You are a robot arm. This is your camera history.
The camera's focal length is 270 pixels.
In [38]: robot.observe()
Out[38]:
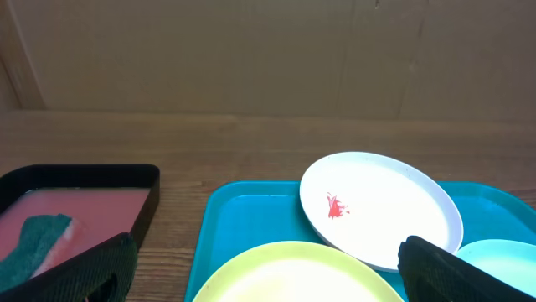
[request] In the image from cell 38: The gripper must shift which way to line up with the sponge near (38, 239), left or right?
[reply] left
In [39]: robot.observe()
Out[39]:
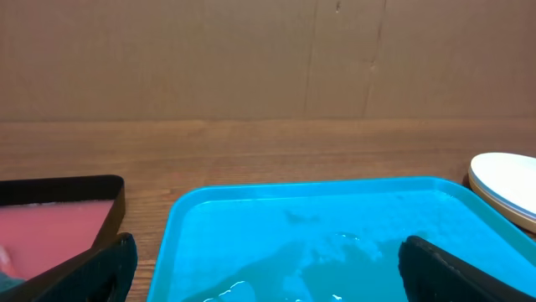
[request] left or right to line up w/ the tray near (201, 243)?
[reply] left
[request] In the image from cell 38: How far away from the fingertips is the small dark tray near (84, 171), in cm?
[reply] approximately 36 centimeters
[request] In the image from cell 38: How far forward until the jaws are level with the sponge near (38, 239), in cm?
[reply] approximately 13 centimeters
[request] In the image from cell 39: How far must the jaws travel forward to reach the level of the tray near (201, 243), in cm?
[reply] approximately 16 centimeters
